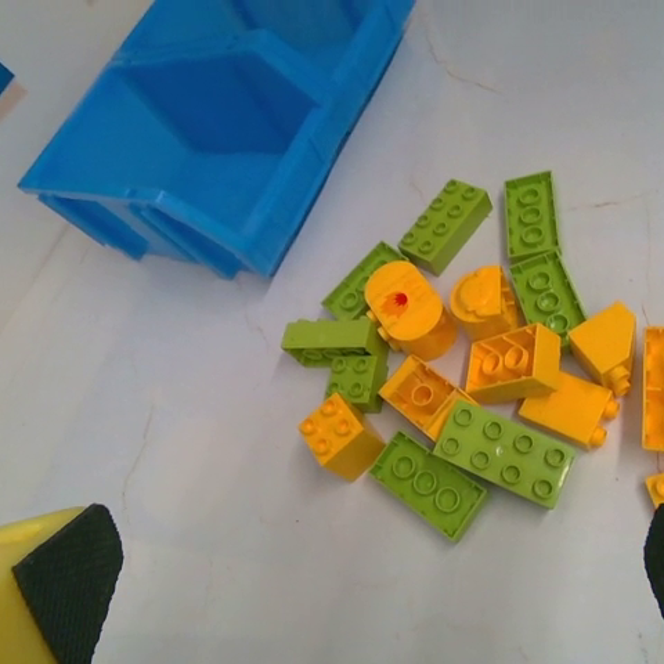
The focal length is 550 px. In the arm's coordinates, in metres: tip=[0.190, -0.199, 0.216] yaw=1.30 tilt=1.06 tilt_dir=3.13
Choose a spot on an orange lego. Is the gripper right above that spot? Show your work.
Orange lego: pixel (345, 443)
Spot straight below the gripper: (565, 613)
Gap right in the image ≈ -0.095 m
Gap up in the image ≈ 0.086 m
Image right, in the arm's axes = (cos(yaw), sin(yaw)) = (cos(1.30), sin(1.30)) = (0.267, 0.964)
Image up, in the arm's axes = (-sin(yaw), cos(yaw)) = (-0.964, 0.267)
Move = gap right * image right + gap up * image up = -0.095 * (0.267, 0.964) + 0.086 * (-0.964, 0.267) = (-0.108, -0.069) m
Target = tip + move = (0.190, -0.199) + (-0.108, -0.069) = (0.082, -0.268) m
Length of the move = sqrt((-0.108)^2 + (-0.069)^2) = 0.128 m
Lined up (within 0.02 m)? 0.128 >= 0.02, so no
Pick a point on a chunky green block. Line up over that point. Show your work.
Chunky green block: pixel (446, 497)
Spot straight below the gripper: (565, 613)
Gap right in the image ≈ -0.050 m
Gap up in the image ≈ 0.058 m
Image right, in the arm's axes = (cos(yaw), sin(yaw)) = (cos(1.30), sin(1.30)) = (0.267, 0.964)
Image up, in the arm's axes = (-sin(yaw), cos(yaw)) = (-0.964, 0.267)
Move = gap right * image right + gap up * image up = -0.050 * (0.267, 0.964) + 0.058 * (-0.964, 0.267) = (-0.069, -0.033) m
Target = tip + move = (0.190, -0.199) + (-0.069, -0.033) = (0.121, -0.232) m
Length of the move = sqrt((-0.069)^2 + (-0.033)^2) = 0.076 m
Lined up before the move (within 0.02 m)? 0.076 >= 0.02, so no
